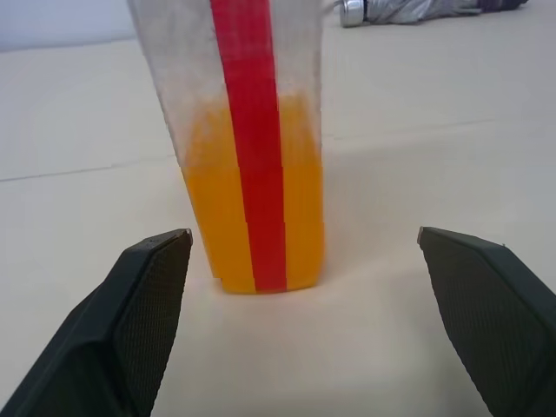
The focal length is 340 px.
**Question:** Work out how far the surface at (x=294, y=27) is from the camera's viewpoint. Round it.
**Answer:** 7 cm.

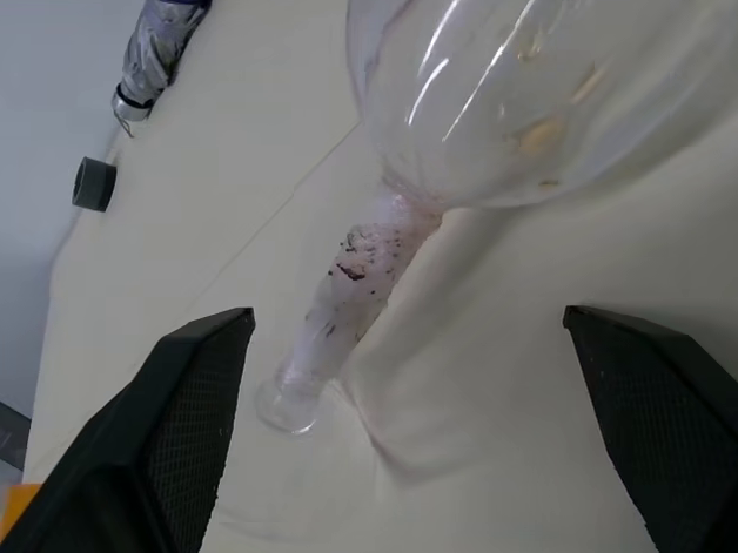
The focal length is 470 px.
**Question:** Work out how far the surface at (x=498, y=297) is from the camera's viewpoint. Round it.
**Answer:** 12 cm.

